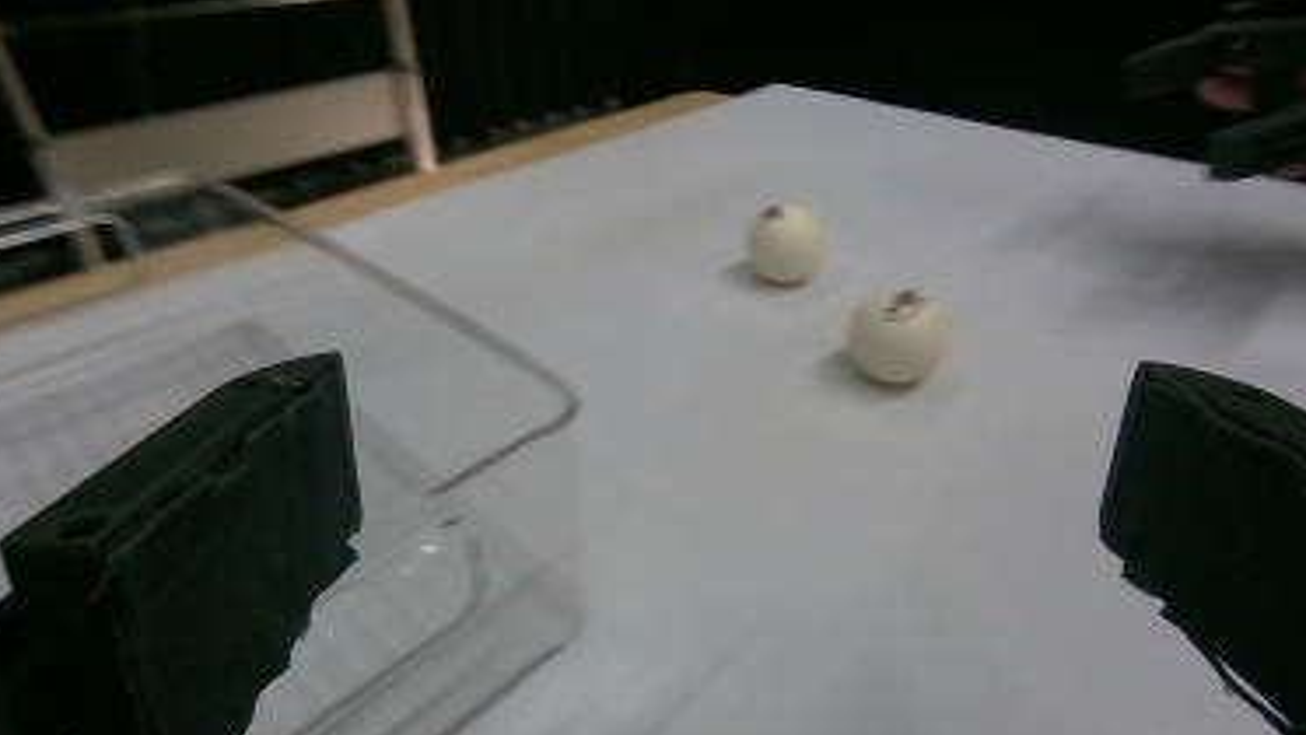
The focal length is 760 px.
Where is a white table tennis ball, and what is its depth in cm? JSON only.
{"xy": [898, 327], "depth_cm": 30.0}
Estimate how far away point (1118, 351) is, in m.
0.344
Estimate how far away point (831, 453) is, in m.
0.287
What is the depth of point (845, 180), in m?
0.527
